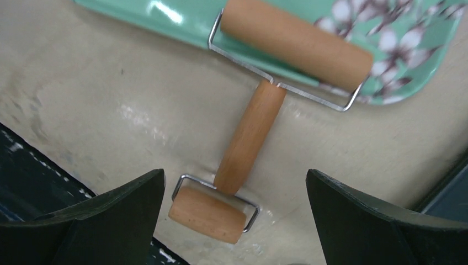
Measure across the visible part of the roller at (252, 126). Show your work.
Actual span ≈ 17.6 cm
Edge pixels: (201, 233), (304, 21)
Apparent span = √((304 - 201)² + (233 - 21)²) = 236 px
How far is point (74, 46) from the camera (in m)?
0.202
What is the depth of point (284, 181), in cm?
20.8
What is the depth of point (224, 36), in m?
0.191
